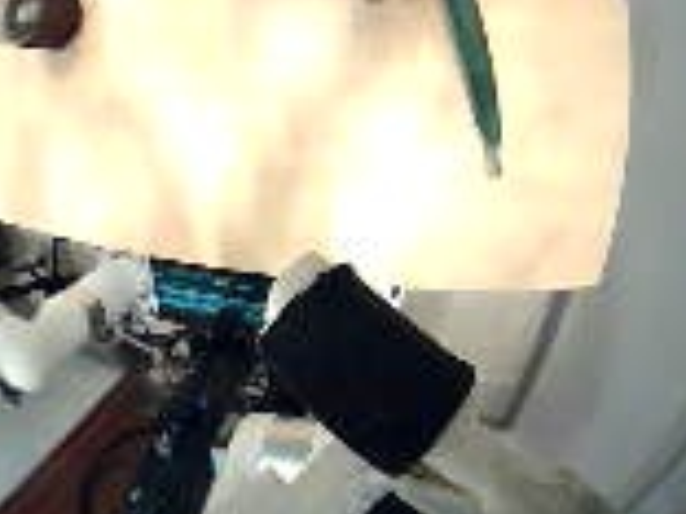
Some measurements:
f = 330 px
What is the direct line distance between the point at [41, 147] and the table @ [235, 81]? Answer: A straight line from the point at [41, 147] to the table @ [235, 81] would be 43.4 cm long.
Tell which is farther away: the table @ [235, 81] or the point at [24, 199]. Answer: Of the table @ [235, 81] and the point at [24, 199], the more distant from the viewpoint is the point at [24, 199].
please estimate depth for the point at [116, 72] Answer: The z-distance from the camera to the point at [116, 72] is 37.4 cm.
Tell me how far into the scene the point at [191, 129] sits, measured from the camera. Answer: Seen from the camera, the point at [191, 129] lies at a depth of 41.2 cm.
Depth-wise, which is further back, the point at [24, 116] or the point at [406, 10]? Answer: When the point at [24, 116] and the point at [406, 10] are compared by camera distance, the farther is the point at [24, 116].
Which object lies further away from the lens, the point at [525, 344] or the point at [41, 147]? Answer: Of the point at [525, 344] and the point at [41, 147], the one farther from the camera is the point at [525, 344].
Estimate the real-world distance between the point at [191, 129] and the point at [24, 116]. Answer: From the point at [191, 129] to the point at [24, 116] it is 40.4 cm.
